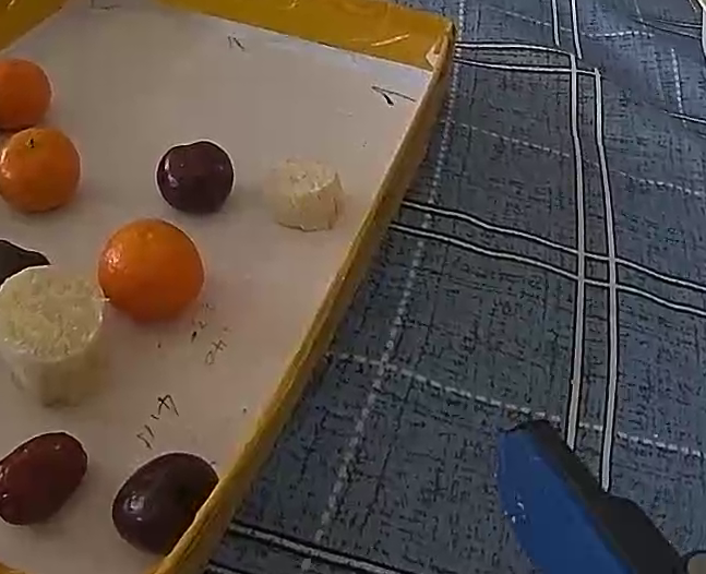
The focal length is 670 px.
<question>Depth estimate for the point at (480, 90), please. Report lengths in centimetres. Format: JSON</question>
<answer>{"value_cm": 36.1}</answer>
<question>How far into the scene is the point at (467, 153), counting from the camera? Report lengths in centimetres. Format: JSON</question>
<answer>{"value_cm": 31.8}</answer>
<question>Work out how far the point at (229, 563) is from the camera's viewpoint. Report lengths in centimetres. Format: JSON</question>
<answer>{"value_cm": 17.6}</answer>
